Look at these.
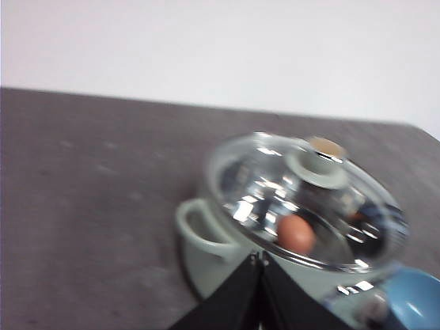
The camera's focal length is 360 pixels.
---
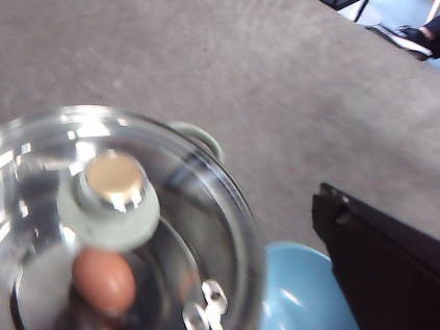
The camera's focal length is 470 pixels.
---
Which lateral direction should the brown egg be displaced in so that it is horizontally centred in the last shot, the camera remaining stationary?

right

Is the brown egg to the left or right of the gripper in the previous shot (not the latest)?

right

